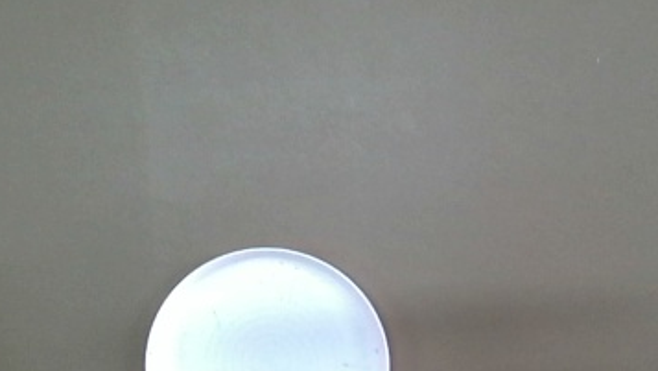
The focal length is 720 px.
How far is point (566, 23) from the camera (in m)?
0.54
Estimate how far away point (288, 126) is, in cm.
53.8
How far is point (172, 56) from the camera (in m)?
0.53
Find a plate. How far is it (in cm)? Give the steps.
Pixel: (268, 347)
Endpoints: (146, 366), (387, 366)
Size in the image = 387 - 146 = 241 px
Physical size ≈ 18.4 cm
Distance = focal length * physical size / size in the image = 720 * 18.4 / 241 = 55.0 cm
